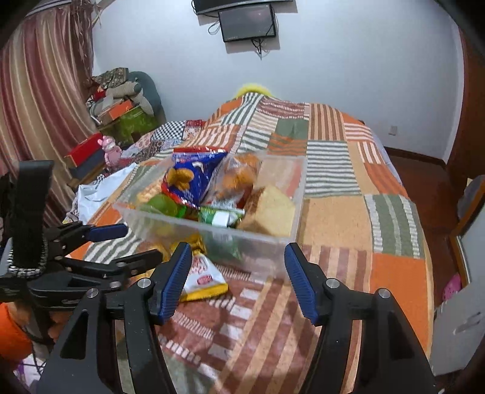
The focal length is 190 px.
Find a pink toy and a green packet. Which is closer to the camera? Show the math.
Pink toy: at (112, 149), depth ≈ 91.8 cm
Green packet: at (211, 215), depth ≈ 20.7 cm
Compare the depths: 20.7 < 91.8
Closer: green packet
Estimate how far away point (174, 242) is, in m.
0.23
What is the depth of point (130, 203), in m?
0.26
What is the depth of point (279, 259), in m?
0.17
